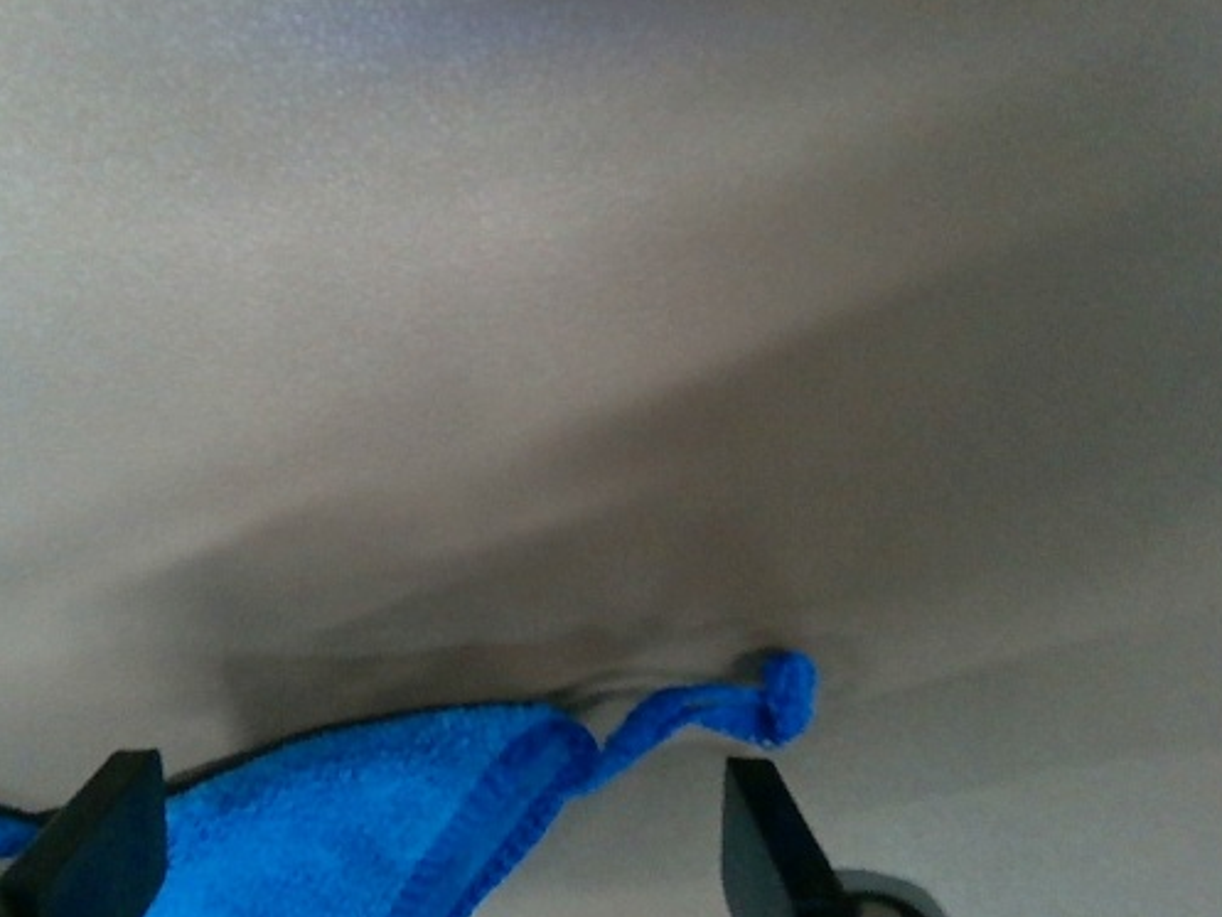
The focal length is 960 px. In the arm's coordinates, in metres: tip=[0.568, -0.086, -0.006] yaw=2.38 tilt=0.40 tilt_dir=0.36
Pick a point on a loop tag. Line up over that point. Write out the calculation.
Loop tag: pixel (765, 696)
Going straight down, the gripper lands at: (452, 777)
Offset right in the picture ≈ 0.050 m
Offset up in the picture ≈ 0.027 m
Picture right, in the arm's axes = (cos(yaw), sin(yaw)) = (cos(2.38), sin(2.38)) = (-0.724, 0.690)
Picture up, in the arm's axes = (-sin(yaw), cos(yaw)) = (-0.690, -0.724)
Move = offset right × picture right + offset up × picture up = 0.050 × (-0.724, 0.690) + 0.027 × (-0.690, -0.724) = (-0.055, 0.015) m
Target = tip + move = (0.568, -0.086) + (-0.055, 0.015) = (0.513, -0.071) m
Length of the move = √((-0.055)² + 0.015²) = 0.057 m
Already lined up (within 0.02 m)? 0.057 ≥ 0.02, so no
